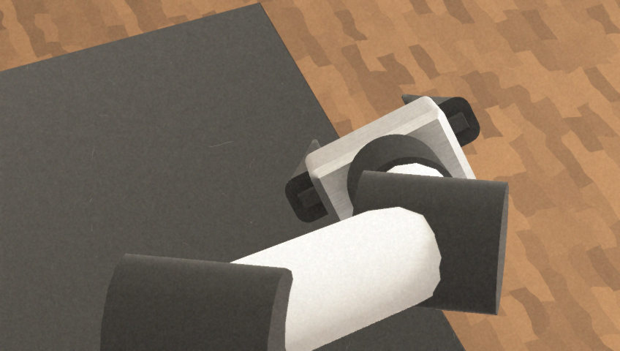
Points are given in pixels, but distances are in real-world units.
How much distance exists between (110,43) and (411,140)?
0.880 m

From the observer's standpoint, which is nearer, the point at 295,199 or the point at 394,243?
the point at 394,243

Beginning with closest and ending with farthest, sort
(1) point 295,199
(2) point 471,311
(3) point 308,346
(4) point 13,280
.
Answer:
(3) point 308,346 < (2) point 471,311 < (1) point 295,199 < (4) point 13,280

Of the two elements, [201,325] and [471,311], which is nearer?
[201,325]

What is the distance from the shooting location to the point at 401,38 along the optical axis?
2745 mm

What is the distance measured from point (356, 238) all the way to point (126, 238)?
82.4 centimetres

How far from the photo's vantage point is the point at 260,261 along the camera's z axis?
2.280 ft

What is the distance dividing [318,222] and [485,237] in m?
0.788

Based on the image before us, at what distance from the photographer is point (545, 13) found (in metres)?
2.772

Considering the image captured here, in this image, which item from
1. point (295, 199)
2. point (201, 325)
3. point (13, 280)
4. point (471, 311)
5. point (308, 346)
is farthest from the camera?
point (13, 280)

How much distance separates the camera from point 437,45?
8.946 ft

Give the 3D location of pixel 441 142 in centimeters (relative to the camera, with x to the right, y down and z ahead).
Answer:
(6.8, -1.7, 91.2)

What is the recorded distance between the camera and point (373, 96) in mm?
2645

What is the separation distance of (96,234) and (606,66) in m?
1.319

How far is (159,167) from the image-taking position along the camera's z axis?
1593 millimetres

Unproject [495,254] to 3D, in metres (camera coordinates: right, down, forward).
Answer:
(0.078, 0.033, 0.743)

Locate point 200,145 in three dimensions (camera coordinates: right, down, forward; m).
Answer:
(-0.100, -0.028, 1.612)

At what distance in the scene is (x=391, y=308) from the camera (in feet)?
2.411

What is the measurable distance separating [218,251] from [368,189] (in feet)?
2.486

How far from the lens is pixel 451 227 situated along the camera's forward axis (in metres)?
0.747

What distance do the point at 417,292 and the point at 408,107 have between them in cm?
22.5

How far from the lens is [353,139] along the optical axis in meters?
0.940
